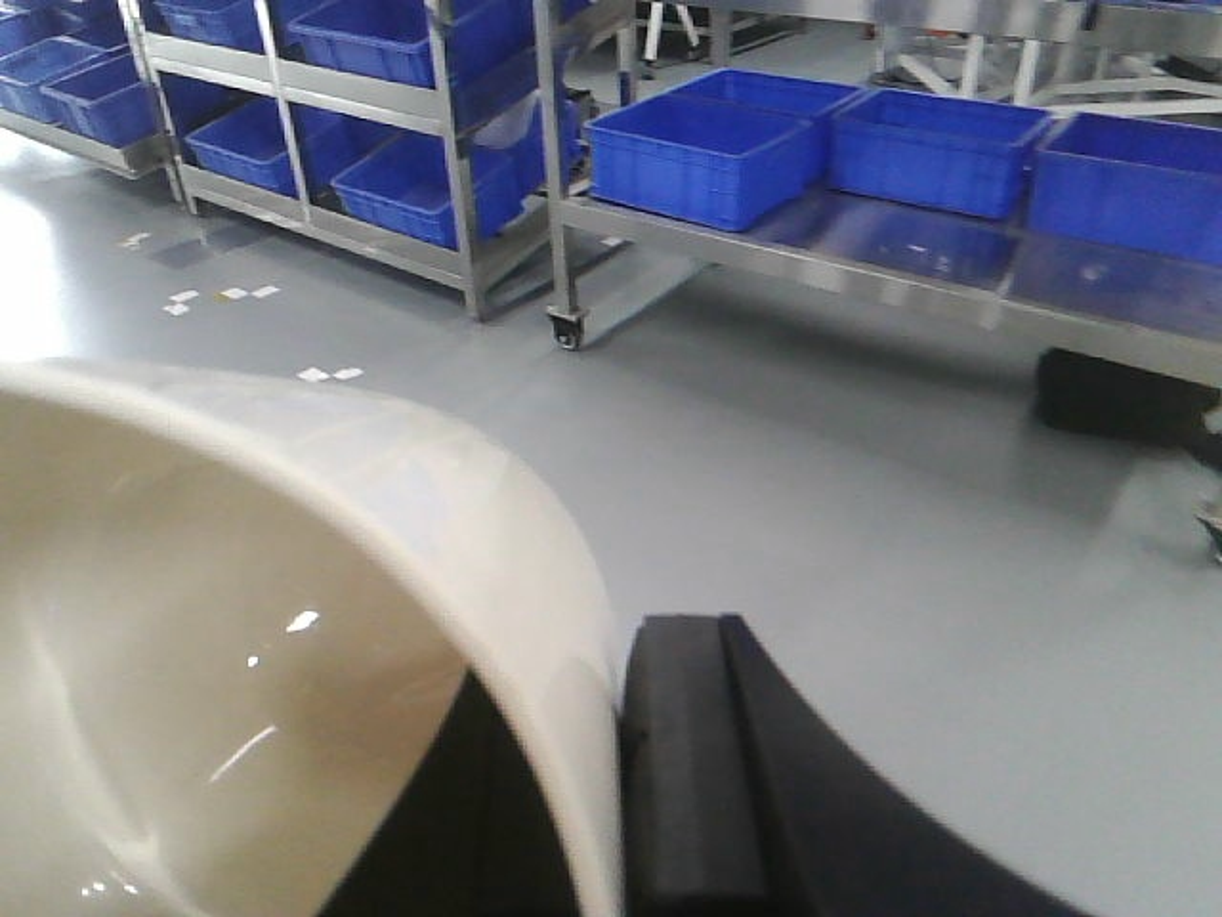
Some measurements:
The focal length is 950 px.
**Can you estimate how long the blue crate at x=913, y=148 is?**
approximately 40 centimeters

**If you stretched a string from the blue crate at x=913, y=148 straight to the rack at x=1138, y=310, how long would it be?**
approximately 60 centimeters

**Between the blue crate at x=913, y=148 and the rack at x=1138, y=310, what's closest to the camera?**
the rack

